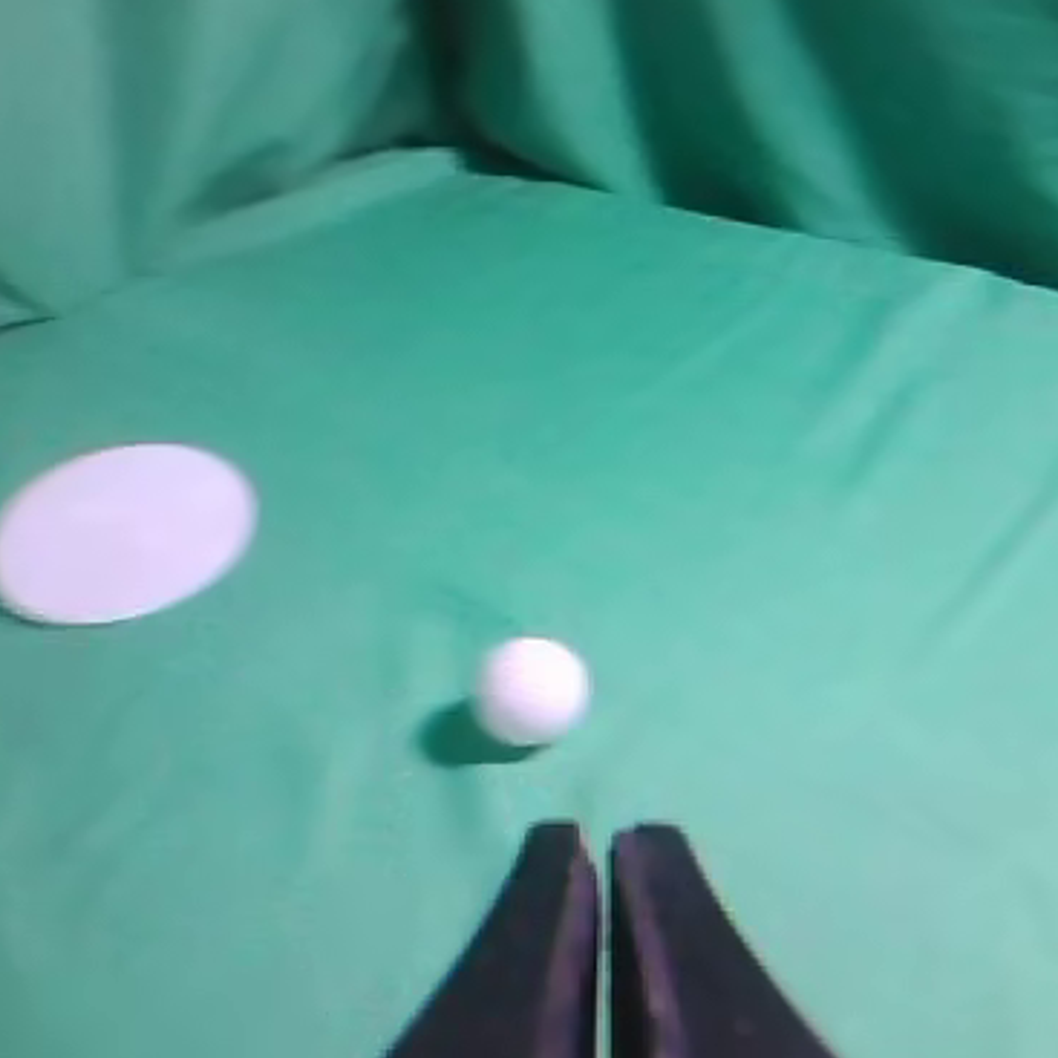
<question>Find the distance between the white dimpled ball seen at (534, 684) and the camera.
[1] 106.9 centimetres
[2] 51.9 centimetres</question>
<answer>2</answer>
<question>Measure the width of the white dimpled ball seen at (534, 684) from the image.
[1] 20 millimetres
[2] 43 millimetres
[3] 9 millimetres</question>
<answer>2</answer>
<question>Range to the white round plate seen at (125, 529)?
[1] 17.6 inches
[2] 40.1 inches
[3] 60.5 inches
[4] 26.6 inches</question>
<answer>4</answer>
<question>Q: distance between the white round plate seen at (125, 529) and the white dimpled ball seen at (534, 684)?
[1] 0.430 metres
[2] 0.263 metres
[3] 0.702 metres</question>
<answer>2</answer>
